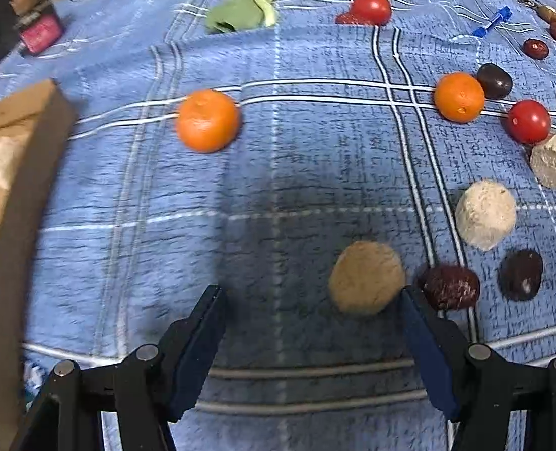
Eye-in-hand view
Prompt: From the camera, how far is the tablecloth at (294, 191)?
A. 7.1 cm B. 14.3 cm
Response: B

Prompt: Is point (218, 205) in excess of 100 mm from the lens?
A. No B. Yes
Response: B

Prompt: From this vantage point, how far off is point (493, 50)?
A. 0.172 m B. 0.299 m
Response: A

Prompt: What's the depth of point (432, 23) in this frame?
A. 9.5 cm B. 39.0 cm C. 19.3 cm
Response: C

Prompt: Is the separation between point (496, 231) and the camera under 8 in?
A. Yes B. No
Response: A

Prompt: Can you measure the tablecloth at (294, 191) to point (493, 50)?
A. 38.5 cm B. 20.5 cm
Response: B

